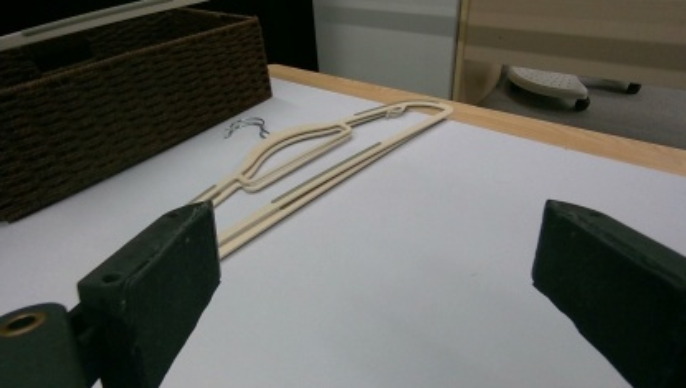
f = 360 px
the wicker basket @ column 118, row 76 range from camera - 15.6 inches
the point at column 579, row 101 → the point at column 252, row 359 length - 75.4 inches
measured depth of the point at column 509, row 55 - 53.5 inches
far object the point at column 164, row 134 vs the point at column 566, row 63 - the point at column 566, row 63
